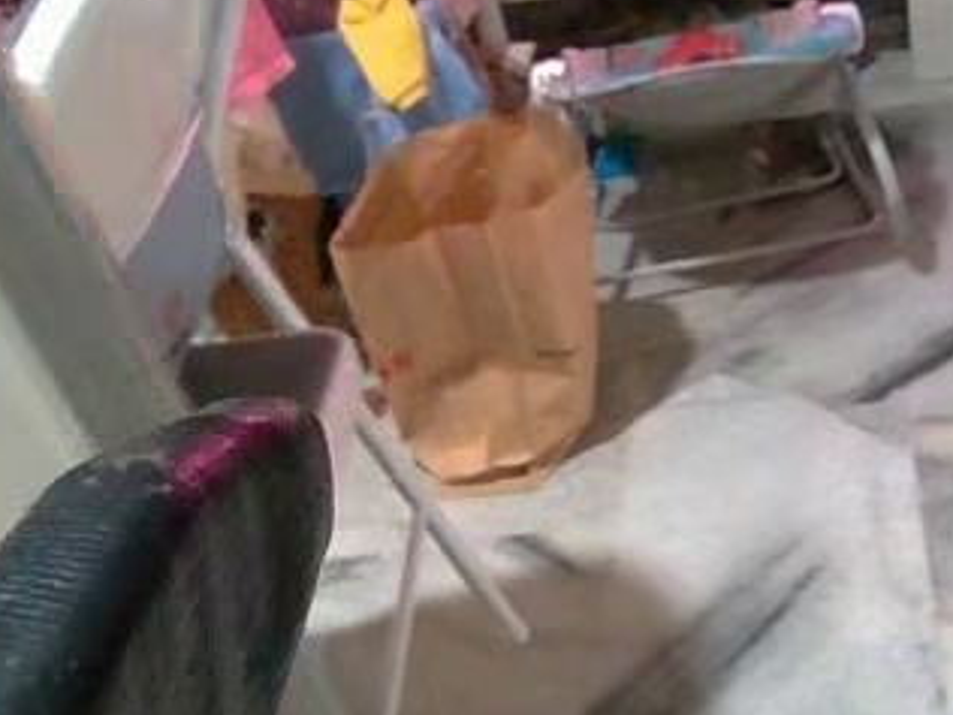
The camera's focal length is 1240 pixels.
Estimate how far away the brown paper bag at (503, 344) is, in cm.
141.5
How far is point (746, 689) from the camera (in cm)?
111.0
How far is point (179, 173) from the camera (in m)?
0.818
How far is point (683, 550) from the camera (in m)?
1.274
